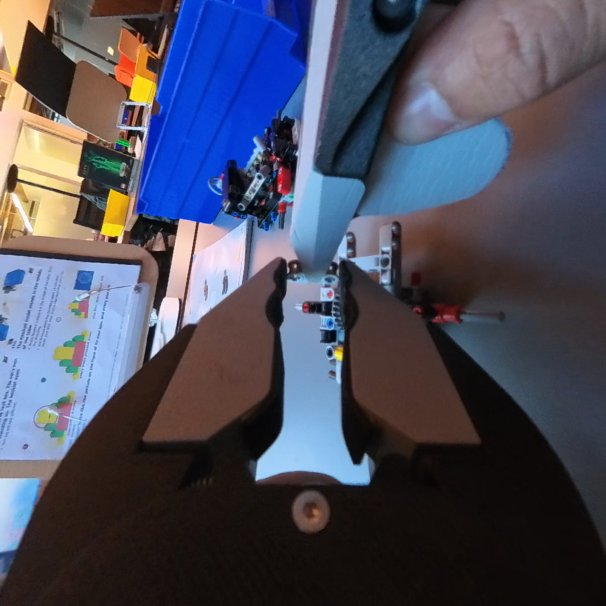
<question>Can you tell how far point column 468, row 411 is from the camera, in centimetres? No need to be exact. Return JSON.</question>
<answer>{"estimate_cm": 7}</answer>
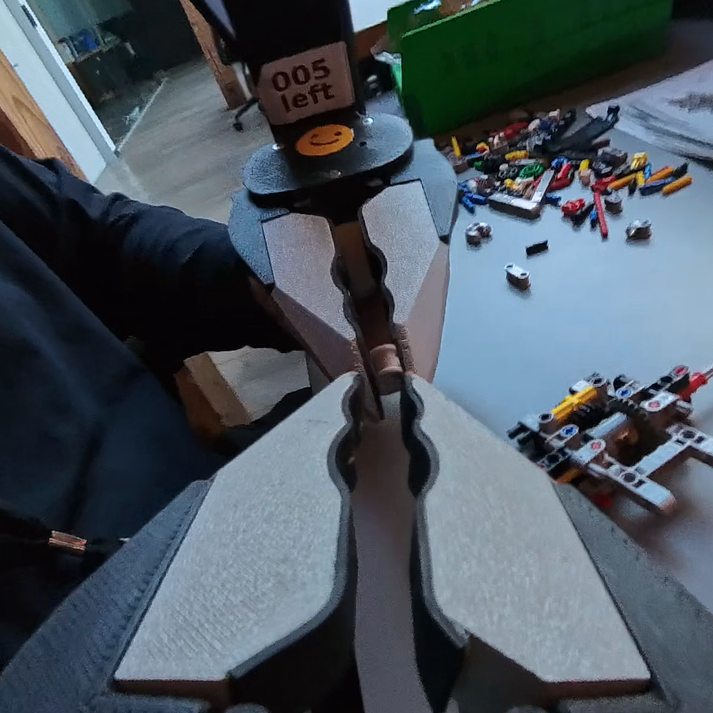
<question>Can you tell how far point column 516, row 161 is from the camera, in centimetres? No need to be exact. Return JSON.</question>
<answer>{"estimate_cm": 51}</answer>
